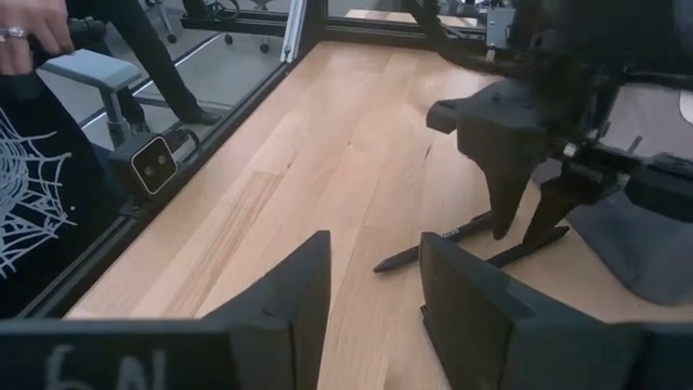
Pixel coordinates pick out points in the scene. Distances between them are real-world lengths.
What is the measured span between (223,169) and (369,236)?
178 millimetres

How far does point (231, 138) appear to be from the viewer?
1.367ft

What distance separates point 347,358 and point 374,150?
23.0cm

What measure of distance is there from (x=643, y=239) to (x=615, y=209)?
2.8 cm

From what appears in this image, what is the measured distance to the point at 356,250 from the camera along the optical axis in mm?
291

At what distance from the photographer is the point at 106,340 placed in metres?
0.034

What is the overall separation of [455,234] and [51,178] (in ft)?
1.207

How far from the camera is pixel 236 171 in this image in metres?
0.370

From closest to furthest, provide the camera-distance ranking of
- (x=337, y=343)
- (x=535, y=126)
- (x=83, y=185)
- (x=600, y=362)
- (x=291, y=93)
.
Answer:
(x=600, y=362)
(x=535, y=126)
(x=337, y=343)
(x=83, y=185)
(x=291, y=93)

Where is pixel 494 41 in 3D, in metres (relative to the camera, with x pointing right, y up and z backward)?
(0.239, 0.246, -0.562)

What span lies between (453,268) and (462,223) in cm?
23.9

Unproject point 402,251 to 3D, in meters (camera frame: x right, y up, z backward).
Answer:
(0.045, -0.047, -0.283)

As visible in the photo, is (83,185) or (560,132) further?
(83,185)

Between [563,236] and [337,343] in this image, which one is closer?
[337,343]

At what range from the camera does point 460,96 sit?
479mm

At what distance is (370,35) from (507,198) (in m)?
0.451

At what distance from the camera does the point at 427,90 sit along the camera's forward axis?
1.621 ft

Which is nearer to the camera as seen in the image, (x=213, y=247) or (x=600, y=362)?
(x=600, y=362)

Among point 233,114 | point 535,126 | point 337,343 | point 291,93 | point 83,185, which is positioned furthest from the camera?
point 291,93

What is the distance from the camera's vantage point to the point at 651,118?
1.170ft

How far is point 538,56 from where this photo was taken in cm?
22.0

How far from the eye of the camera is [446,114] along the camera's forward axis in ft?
0.909

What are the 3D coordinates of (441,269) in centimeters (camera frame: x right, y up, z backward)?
(2.5, -2.0, -9.3)
